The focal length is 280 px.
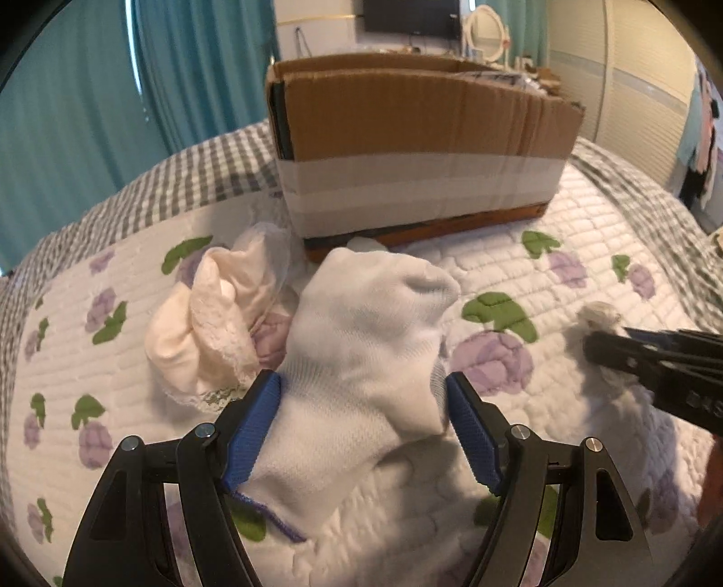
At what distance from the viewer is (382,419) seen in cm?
9.1

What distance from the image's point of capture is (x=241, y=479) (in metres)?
0.067

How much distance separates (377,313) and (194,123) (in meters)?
2.075

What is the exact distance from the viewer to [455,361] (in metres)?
0.132

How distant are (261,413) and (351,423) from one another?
0.031 meters

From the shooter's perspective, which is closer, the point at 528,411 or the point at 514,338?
the point at 528,411

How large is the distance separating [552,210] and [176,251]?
341 mm

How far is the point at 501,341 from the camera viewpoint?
13.7 cm

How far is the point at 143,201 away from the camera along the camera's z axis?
0.257m

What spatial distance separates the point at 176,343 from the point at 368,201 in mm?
116

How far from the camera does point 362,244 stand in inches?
6.01

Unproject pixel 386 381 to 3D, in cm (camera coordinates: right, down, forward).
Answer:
(0.9, 2.7, 9.3)

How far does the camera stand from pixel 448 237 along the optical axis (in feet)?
0.598

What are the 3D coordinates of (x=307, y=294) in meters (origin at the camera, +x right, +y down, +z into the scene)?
(-0.020, -0.004, 0.109)

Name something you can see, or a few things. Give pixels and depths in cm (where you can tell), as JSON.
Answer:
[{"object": "white sock", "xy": [362, 343], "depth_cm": 9.6}, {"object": "cream lace garment", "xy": [207, 328]}, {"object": "open cardboard box", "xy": [420, 148], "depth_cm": 11.8}]

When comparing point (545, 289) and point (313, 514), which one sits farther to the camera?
point (545, 289)

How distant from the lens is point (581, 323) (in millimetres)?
138

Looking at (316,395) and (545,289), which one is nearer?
(316,395)
